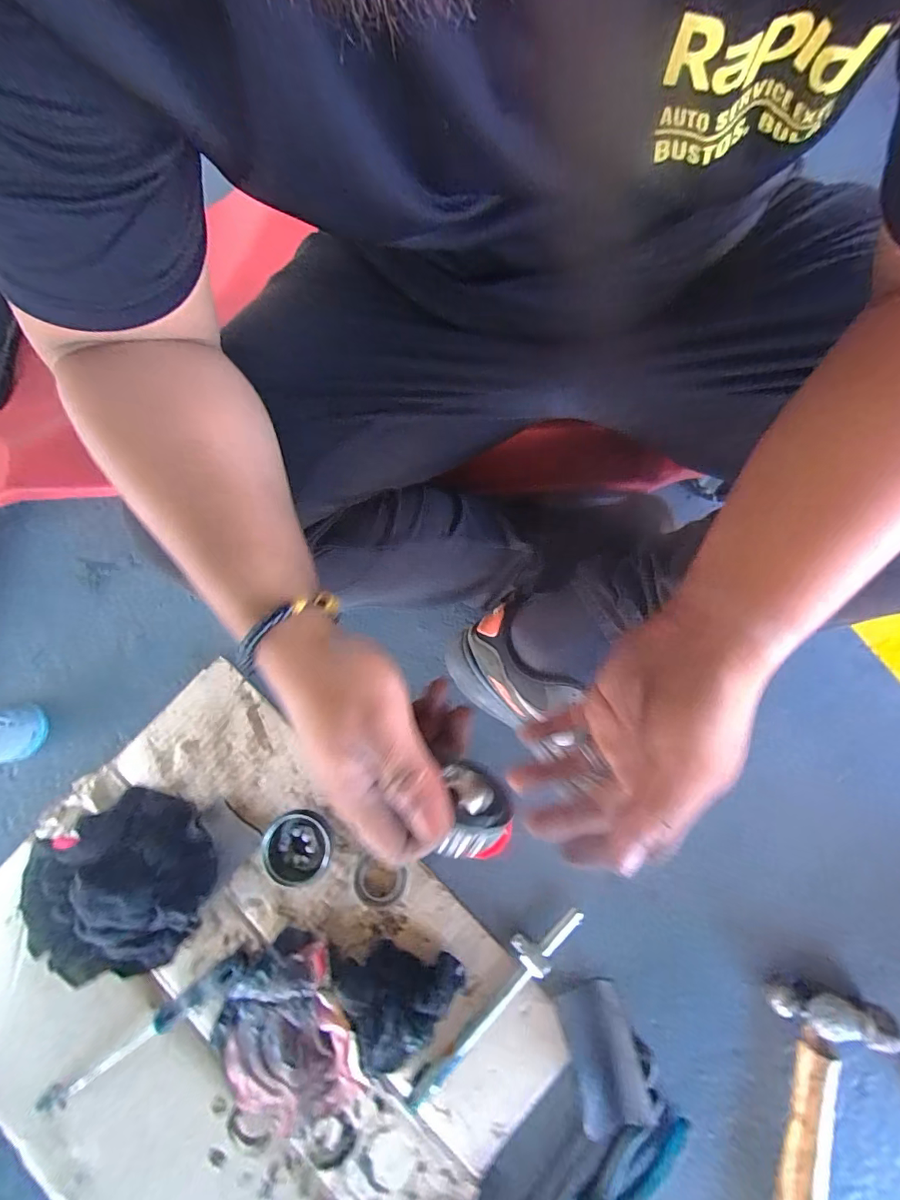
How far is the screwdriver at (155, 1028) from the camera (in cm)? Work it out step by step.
Opposite edges: (37, 1111), (236, 968)
Actual size across the line of sight ~ 24.3 cm
Size in the image = sqrt((236 - 37)**2 + (1111 - 968)**2) = 245 px
Focal length ~ 450 px
Depth = focal length * actual size / size in the image = 450 * 24.3 / 245 = 44.6 cm
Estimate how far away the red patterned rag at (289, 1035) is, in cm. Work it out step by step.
Opposite edges: (240, 952), (294, 1136)
Actual size across the line of sight ~ 18.7 cm
Size in the image = sqrt((294 - 240)**2 + (1136 - 952)**2) = 192 px
Depth = focal length * actual size / size in the image = 450 * 18.7 / 192 = 43.8 cm
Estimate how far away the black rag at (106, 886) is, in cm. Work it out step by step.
Opposite edges: (128, 787), (128, 977)
Actual size across the line of sight ~ 19.9 cm
Size in the image = 977 - 787 = 190 px
Depth = focal length * actual size / size in the image = 450 * 19.9 / 190 = 47.1 cm
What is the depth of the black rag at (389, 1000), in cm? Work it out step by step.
Opposite edges: (386, 940), (386, 1075)
Actual size across the line of sight ~ 13.3 cm
Size in the image = 1075 - 940 = 135 px
Depth = focal length * actual size / size in the image = 450 * 13.3 / 135 = 44.3 cm
